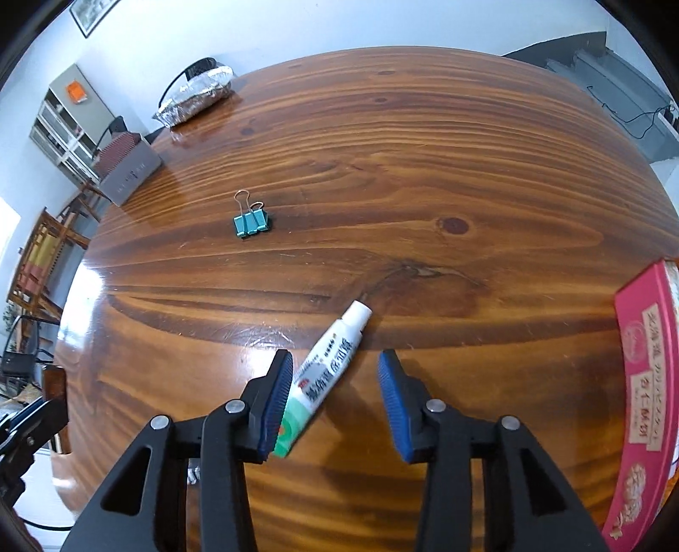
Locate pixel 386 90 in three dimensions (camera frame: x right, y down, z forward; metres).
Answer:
(0.066, -0.254, 0.256)

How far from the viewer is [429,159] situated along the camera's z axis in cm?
18.8

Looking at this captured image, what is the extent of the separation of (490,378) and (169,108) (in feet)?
2.00

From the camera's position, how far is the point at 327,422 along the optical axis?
12.7cm

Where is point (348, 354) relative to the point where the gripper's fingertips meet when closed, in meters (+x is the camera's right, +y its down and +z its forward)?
(0.006, -0.003, 0.004)

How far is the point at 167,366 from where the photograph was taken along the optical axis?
0.536 ft

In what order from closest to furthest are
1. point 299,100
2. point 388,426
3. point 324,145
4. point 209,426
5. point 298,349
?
point 209,426 → point 388,426 → point 298,349 → point 324,145 → point 299,100

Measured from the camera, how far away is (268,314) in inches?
6.36

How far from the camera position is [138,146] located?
10.72 inches

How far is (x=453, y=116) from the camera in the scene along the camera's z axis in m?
0.21

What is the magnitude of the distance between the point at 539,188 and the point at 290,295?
0.711 ft

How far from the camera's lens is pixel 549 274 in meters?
0.13

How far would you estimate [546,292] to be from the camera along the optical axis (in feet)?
0.41

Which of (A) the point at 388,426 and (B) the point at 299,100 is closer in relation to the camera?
(A) the point at 388,426

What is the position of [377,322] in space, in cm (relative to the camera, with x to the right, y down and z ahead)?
(2.4, 1.8, 14.4)

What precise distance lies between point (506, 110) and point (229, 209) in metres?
0.33

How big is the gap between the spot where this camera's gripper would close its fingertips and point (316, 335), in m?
0.03

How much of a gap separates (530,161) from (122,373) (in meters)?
0.42

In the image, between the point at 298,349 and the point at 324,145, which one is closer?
the point at 298,349

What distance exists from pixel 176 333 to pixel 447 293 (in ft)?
0.63

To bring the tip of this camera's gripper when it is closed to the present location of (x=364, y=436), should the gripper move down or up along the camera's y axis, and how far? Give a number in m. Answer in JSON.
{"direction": "down", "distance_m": 0.040}

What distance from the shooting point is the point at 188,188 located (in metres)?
0.25

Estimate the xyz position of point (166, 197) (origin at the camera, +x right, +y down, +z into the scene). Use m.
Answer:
(-0.210, -0.115, 0.262)

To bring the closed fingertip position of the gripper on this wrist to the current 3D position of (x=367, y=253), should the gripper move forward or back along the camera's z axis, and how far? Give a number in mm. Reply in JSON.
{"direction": "forward", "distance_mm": 34}

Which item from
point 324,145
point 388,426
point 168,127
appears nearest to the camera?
point 388,426

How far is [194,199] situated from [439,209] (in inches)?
9.39

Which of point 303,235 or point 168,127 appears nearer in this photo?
point 303,235
